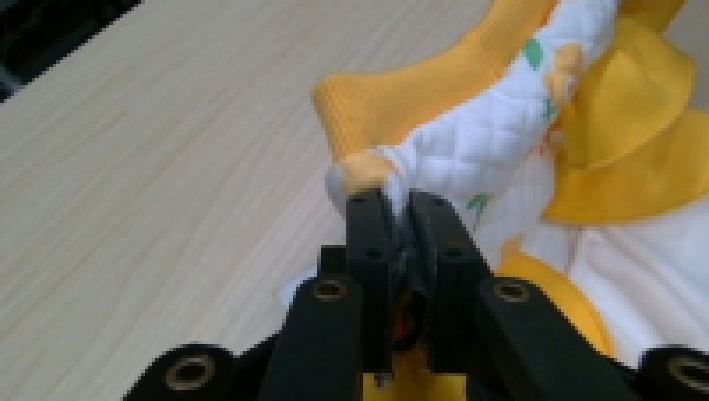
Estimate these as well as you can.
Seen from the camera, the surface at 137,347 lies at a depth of 0.209 m.
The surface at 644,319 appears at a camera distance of 0.178 m.
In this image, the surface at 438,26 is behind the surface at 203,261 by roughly 0.085 m.
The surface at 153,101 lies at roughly 0.315 m from the camera.
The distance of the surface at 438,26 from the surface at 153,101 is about 0.223 m.
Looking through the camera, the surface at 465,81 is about 0.124 m away.
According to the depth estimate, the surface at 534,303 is 0.066 m from the camera.
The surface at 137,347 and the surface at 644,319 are 0.238 m apart.
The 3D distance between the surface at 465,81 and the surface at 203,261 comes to 0.173 m.
